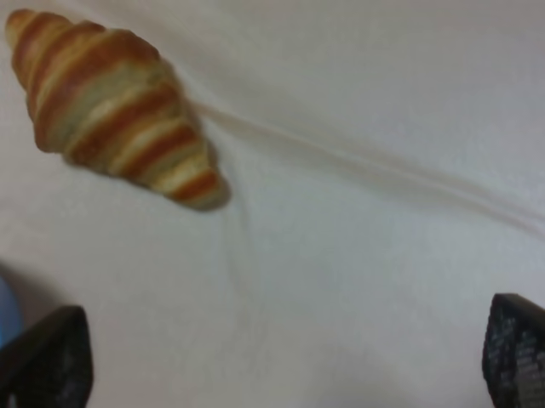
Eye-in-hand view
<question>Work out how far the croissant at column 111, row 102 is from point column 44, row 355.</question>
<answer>About 207 mm.</answer>
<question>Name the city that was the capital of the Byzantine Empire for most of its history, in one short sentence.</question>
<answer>Constantinople was the capital of the Byzantine Empire for most of its history.</answer>
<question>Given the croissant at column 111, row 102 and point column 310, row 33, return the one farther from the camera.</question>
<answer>Point column 310, row 33.</answer>
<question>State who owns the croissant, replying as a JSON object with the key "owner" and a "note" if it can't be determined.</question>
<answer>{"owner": null, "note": "The photo doesn't show who owns the croissant."}</answer>
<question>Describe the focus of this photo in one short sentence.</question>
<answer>The photo is somewhat soft and blurry, with little fine detail.</answer>
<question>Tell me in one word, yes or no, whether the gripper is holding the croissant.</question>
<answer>No</answer>
